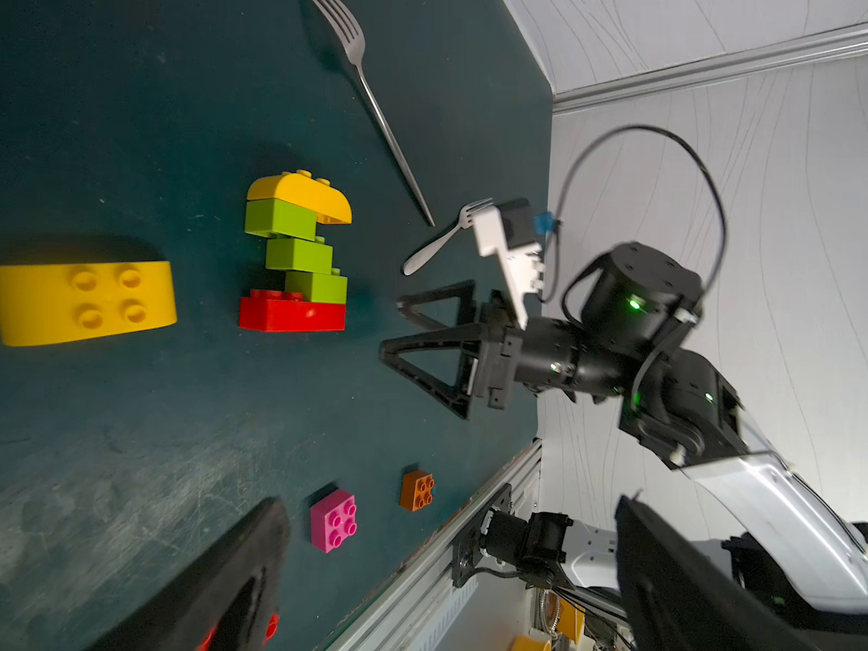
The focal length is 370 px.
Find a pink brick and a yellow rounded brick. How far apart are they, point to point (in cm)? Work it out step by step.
Pink brick: at (332, 516), depth ≈ 29.6 cm
Yellow rounded brick: at (57, 304), depth ≈ 15.6 cm
Offset across the image ≈ 17.3 cm
Depth offset = 29.6 - 15.6 = 14.0 cm
Total distance = sqrt(offset across the image^2 + depth offset^2) = sqrt(17.3^2 + 14.0^2) = 22.3 cm
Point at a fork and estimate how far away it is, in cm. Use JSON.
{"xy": [343, 23], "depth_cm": 28.2}
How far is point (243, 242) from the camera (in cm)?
24.2
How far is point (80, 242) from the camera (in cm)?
17.5
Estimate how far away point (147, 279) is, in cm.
18.2
